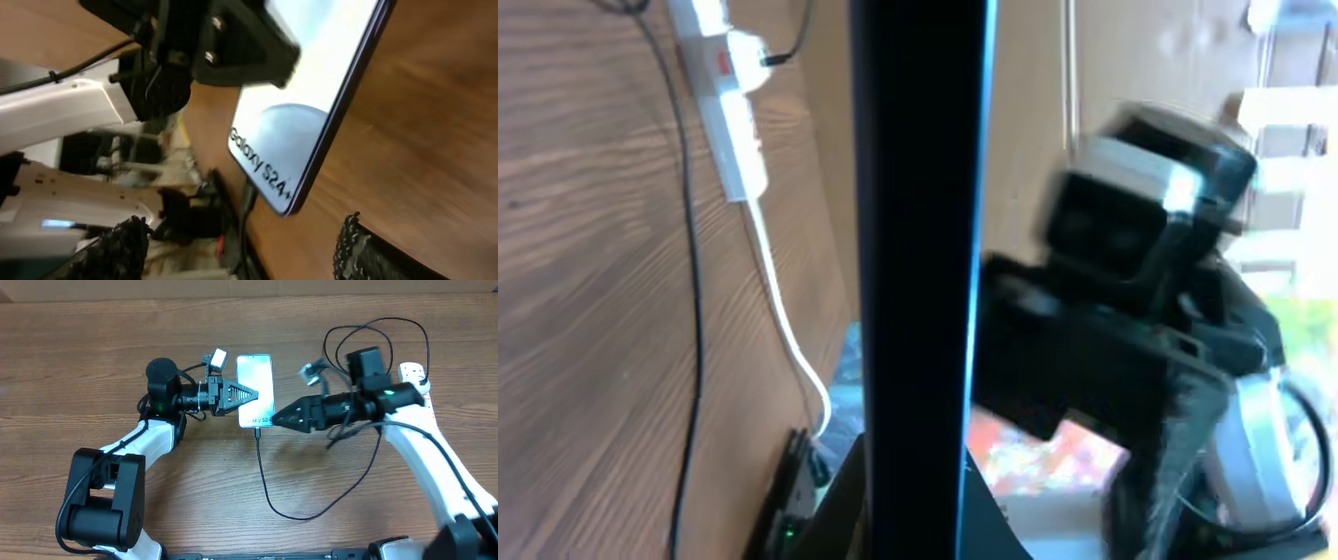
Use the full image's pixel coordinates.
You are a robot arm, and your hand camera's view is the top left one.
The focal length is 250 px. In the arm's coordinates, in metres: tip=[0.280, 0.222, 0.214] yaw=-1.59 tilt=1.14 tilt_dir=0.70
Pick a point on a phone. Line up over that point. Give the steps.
Phone: at (299, 132)
Where the gripper would land: (462, 227)
Offset right in the image ~ 0.007 m, ignoring height (the point only appears left of the landing spot because of the viewpoint)
Offset up in the image ~ 0.042 m
Image right, in the arm's axes = (cos(yaw), sin(yaw)) = (cos(-1.59), sin(-1.59)) = (-0.019, -1.000)
Image up, in the arm's axes = (-sin(yaw), cos(yaw)) = (1.000, -0.019)
Move = offset right * image right + offset up * image up = 0.007 * (-0.019, -1.000) + 0.042 * (1.000, -0.019) = (0.042, -0.008) m
New position = tip + move = (0.280, 0.222) + (0.042, -0.008) = (0.322, 0.214) m
Length of the move = sqrt(0.042**2 + (-0.008)**2) = 0.043 m
Lined up before moving (within 0.02 m)? 0.043 >= 0.02, so no
